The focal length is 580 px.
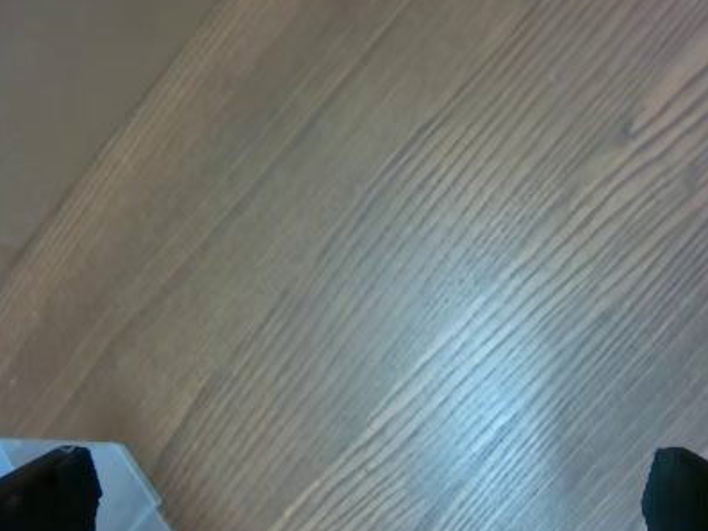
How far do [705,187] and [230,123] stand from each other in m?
0.376

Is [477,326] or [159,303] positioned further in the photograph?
[159,303]

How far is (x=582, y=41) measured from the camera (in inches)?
16.28

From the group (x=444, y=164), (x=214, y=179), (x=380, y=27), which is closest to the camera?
(x=444, y=164)

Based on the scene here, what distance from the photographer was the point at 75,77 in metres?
0.517

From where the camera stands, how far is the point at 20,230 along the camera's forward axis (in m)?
0.573

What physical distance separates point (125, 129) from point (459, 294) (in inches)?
14.53

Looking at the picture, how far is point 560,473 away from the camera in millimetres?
363

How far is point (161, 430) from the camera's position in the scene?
0.483 m

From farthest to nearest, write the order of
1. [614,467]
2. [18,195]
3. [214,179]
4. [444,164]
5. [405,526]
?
[18,195], [214,179], [444,164], [405,526], [614,467]

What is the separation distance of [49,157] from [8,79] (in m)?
0.085

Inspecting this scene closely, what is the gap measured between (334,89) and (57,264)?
0.319 m

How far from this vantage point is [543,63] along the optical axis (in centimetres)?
42.1

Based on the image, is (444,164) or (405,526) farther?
(444,164)

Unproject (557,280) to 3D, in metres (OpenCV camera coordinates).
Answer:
(0.137, 0.010, 0.387)

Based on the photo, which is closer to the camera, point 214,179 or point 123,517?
point 123,517

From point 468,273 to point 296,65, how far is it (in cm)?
24.1

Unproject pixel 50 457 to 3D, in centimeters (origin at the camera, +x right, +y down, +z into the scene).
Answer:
(-4.7, 3.0, 8.9)

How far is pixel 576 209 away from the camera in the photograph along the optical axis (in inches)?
15.43

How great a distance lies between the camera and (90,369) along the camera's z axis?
0.525m

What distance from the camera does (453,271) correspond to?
0.416m

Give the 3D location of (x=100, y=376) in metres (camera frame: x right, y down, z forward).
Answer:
(-0.226, 0.100, 0.518)

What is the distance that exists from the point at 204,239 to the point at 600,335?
32.6 centimetres
